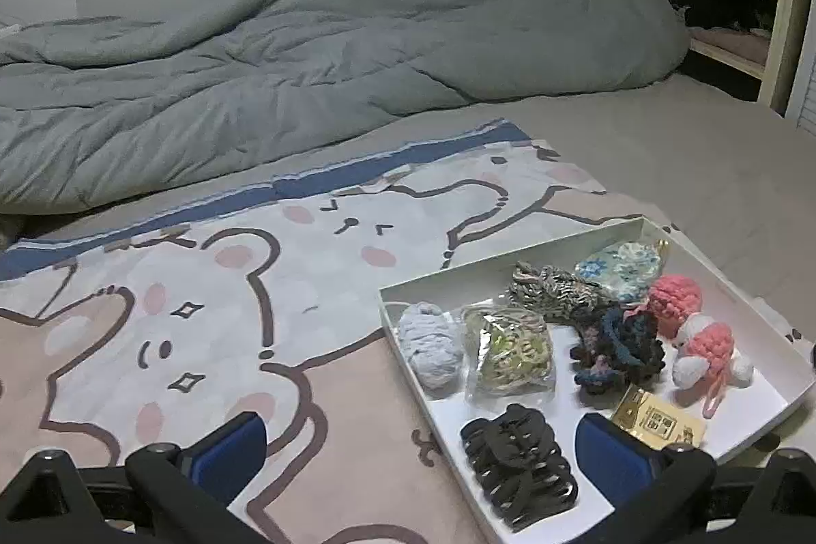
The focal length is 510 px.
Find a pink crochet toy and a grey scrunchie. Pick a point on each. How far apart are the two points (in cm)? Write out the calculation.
Pink crochet toy: at (695, 332), depth ≈ 39.4 cm
Grey scrunchie: at (432, 352), depth ≈ 41.0 cm
Difference across the image ≈ 22.7 cm
Depth difference = 41.0 - 39.4 = 1.6 cm
Straight-line distance = √(difference across the image² + depth difference²) = √(22.7² + 1.6²) = 22.8 cm
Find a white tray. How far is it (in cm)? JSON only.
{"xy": [784, 349], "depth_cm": 37.8}
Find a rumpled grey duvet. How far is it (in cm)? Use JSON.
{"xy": [286, 76], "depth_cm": 80.7}
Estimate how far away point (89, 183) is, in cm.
65.0
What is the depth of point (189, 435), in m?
0.38
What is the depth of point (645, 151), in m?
0.80
